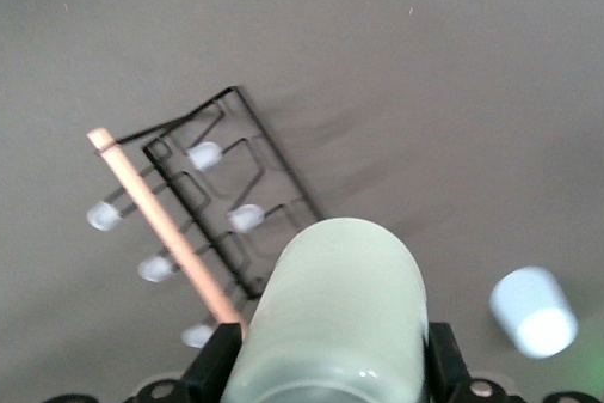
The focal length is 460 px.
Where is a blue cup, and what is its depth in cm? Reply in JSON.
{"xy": [535, 311], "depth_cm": 49.6}
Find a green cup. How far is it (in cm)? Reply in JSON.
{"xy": [334, 341], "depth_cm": 11.7}
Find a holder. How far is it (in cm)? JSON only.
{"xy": [227, 191], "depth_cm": 54.8}
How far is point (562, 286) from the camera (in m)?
0.57
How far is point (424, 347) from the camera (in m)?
0.14
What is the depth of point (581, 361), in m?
0.60
